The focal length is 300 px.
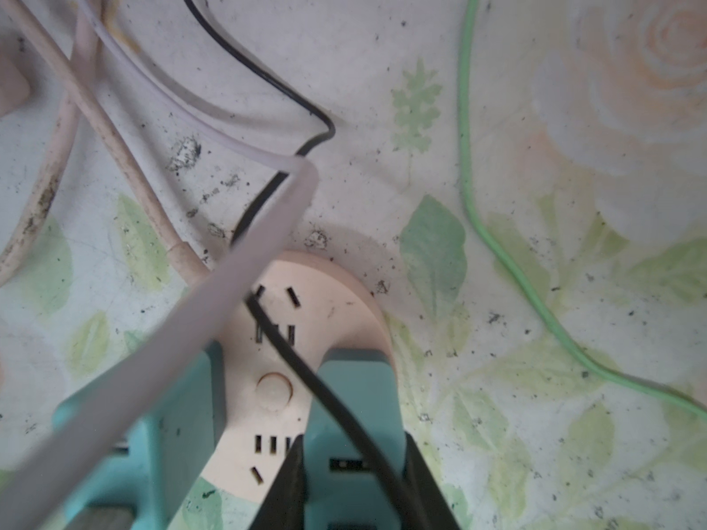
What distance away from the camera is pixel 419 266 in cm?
14.0

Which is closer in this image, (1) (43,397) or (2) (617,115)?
(2) (617,115)

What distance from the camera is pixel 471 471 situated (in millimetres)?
149

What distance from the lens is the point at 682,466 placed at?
0.144m

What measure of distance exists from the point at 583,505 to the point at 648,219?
13.7cm

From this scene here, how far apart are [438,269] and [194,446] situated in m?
0.115

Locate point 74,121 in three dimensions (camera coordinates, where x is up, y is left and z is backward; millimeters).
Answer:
(60, 125, -136)

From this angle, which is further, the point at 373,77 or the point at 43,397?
the point at 43,397

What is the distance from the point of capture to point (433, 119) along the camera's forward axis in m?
0.133

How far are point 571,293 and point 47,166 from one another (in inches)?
9.65

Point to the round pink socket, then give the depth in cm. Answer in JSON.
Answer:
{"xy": [340, 294], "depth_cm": 11.2}

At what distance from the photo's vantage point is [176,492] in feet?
0.269

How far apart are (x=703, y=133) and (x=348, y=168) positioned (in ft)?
0.496

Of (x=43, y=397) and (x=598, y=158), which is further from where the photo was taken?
(x=43, y=397)

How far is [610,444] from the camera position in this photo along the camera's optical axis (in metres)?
0.145

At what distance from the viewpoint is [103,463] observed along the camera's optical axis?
73 mm

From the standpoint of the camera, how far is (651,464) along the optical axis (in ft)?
0.475

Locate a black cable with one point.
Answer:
(287, 91)

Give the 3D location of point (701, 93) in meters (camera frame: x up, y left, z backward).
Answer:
(0.067, -0.145, -0.128)

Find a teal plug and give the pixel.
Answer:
(353,394)
